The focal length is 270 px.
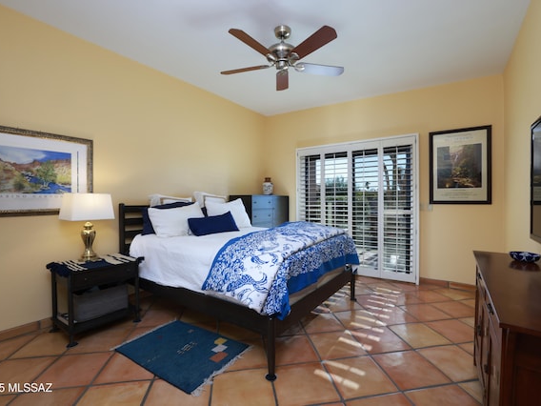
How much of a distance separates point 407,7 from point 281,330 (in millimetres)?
2799

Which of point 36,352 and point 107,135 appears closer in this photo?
point 36,352

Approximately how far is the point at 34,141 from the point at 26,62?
2.29 ft

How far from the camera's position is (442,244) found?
374cm

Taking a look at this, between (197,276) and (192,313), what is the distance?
2.79 ft

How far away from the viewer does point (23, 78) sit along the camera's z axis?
2461 millimetres

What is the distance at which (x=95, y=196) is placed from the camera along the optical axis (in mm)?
2563

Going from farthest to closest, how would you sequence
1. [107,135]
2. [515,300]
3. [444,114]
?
1. [444,114]
2. [107,135]
3. [515,300]

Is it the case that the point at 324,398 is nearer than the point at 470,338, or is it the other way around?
the point at 324,398

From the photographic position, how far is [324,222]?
15.0 feet

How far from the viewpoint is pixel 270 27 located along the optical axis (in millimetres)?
2539

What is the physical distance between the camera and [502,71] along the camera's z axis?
3.29 meters

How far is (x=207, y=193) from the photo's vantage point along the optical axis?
13.0 ft

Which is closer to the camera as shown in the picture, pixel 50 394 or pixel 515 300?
pixel 515 300

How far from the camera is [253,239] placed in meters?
2.37

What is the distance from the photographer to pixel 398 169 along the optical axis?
12.8 ft

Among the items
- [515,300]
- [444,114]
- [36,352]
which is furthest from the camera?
[444,114]

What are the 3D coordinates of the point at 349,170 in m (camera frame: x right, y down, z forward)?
(1.26, -0.52, 4.31)

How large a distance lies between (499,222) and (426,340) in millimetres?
2088

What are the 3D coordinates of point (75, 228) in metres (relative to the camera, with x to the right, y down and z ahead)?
(-1.99, 0.26, 2.81)

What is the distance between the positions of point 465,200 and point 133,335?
163 inches

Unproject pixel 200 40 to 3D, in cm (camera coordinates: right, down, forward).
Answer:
(-71, -166, 278)

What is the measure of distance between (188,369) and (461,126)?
4161 millimetres
